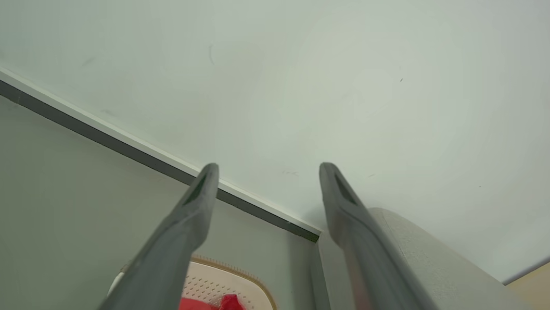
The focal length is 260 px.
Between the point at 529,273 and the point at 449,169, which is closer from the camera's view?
the point at 449,169

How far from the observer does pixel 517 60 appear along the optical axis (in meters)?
0.603

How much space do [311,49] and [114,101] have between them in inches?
17.86

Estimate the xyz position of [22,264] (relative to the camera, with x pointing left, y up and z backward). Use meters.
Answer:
(0.406, -0.178, -0.382)

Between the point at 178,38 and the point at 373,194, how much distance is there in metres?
0.729

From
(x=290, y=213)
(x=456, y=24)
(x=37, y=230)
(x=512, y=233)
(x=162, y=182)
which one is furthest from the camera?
(x=512, y=233)

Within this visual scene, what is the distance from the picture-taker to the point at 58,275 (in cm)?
40.7

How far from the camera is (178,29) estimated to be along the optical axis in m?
0.482

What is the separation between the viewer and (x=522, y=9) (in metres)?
0.529

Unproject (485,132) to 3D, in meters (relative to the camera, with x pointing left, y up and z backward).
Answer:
(-0.599, 0.064, -0.736)

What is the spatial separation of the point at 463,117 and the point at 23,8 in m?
1.020

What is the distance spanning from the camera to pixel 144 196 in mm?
628

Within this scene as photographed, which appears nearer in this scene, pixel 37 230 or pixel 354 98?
pixel 37 230

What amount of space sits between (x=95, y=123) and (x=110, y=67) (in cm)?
15.9

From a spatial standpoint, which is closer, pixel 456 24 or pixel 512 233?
pixel 456 24

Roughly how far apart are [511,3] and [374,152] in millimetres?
442

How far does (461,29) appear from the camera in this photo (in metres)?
0.547

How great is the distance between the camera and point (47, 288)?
38.7 cm

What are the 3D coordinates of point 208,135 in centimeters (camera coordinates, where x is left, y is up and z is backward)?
(17.1, 5.0, -64.9)

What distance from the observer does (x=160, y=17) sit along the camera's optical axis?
463mm

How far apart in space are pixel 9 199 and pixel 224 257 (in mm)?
456

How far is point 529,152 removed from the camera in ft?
2.622

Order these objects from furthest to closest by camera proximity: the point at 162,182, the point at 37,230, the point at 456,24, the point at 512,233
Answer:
the point at 512,233 > the point at 162,182 > the point at 456,24 > the point at 37,230
